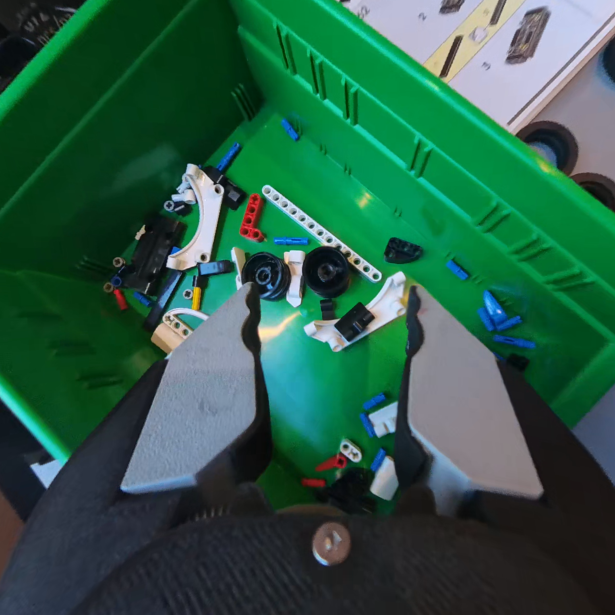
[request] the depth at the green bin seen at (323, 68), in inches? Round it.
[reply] 7 inches
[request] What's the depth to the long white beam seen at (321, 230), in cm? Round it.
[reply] 23 centimetres
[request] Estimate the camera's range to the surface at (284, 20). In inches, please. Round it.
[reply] 6 inches
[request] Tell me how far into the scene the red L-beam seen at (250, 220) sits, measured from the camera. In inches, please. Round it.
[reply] 9 inches
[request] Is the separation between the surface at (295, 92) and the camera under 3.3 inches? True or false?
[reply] False
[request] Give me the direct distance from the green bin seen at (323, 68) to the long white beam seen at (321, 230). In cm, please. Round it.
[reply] 9 centimetres
